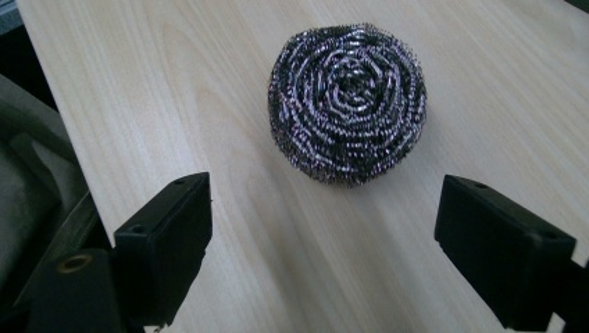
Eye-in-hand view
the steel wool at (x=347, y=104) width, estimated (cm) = 5.7
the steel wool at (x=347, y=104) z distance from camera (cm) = 10.6
